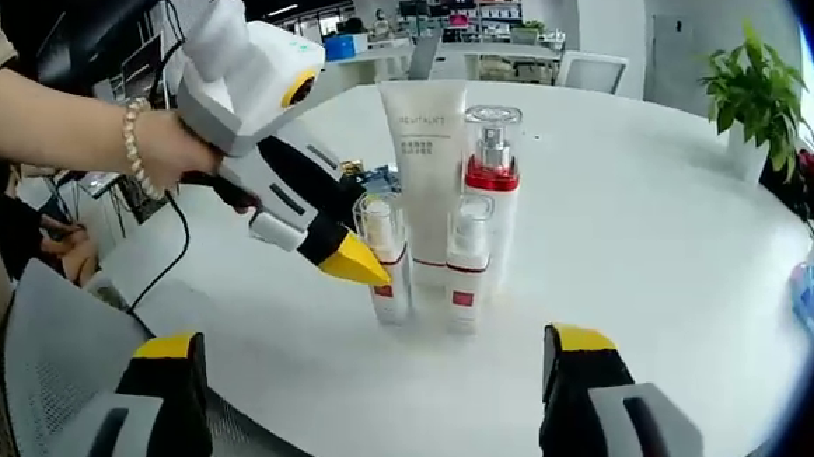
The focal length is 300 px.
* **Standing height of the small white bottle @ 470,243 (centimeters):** 11.9
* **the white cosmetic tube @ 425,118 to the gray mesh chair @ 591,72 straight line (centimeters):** 117.9
